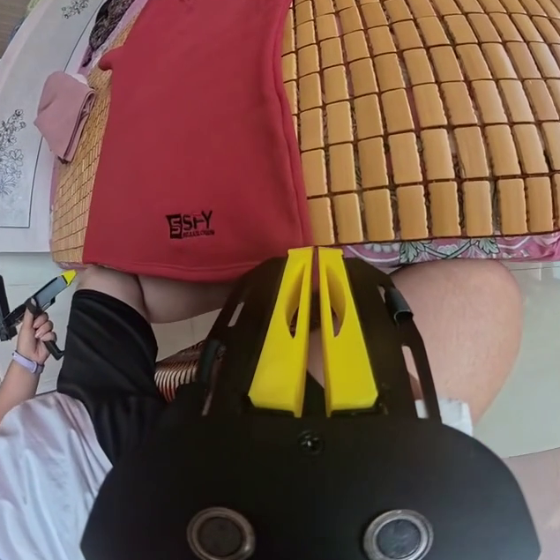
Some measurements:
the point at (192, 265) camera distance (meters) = 0.270
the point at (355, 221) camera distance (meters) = 0.171
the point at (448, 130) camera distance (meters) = 0.124
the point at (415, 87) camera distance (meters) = 0.128
